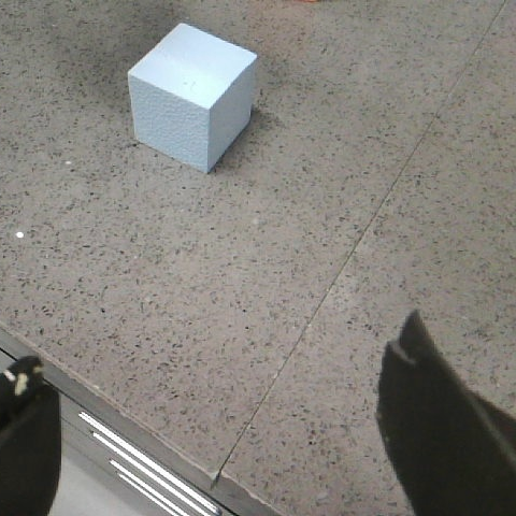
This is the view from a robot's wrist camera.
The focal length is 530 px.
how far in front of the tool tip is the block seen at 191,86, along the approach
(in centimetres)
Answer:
About 23.5 centimetres, forward only.
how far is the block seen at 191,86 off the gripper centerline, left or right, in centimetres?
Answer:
About 1.2 centimetres to the left, I think.
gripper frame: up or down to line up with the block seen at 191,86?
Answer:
Shift up.
